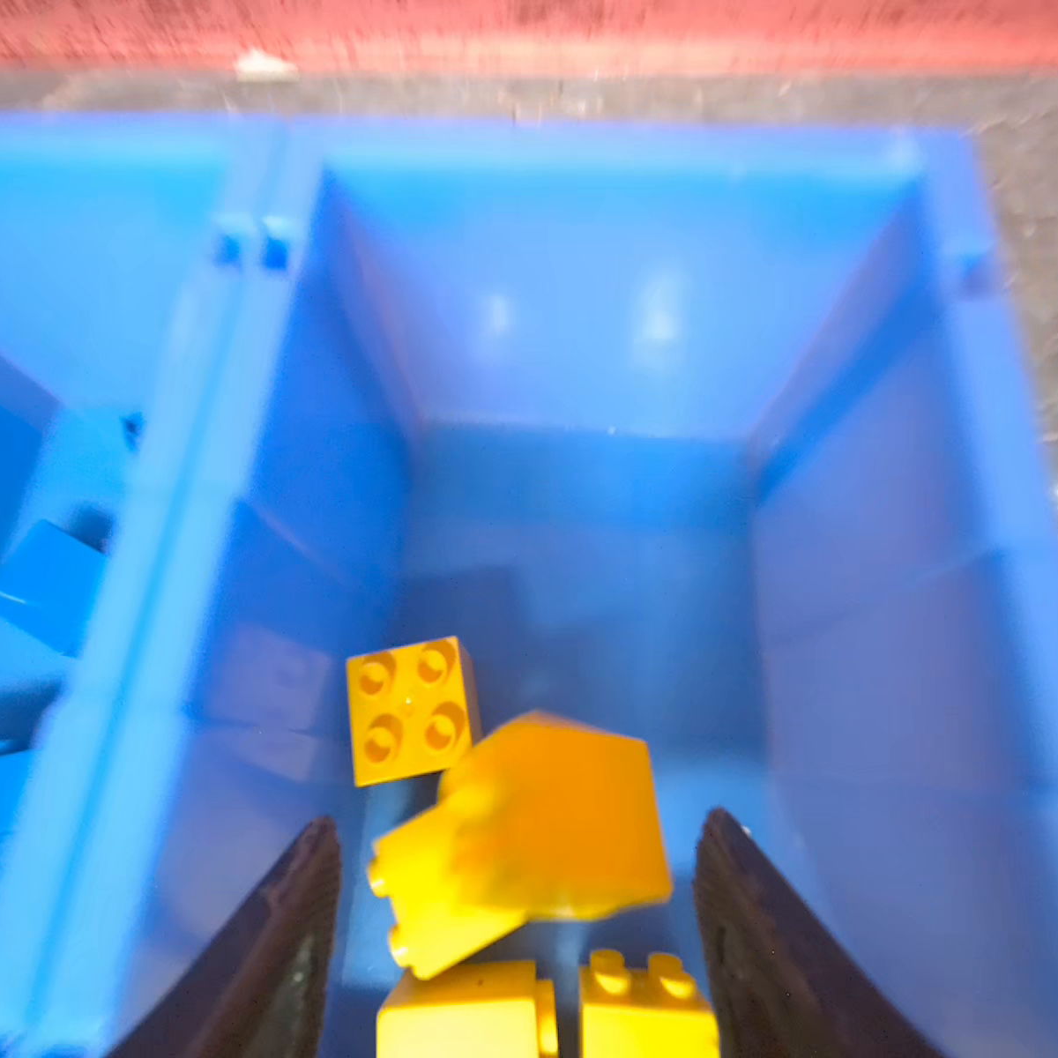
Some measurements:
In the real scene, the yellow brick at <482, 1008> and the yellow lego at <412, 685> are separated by 7.4 cm, point to point.
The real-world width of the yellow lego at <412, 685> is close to 3.4 cm.
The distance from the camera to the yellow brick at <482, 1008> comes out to 14.4 cm.
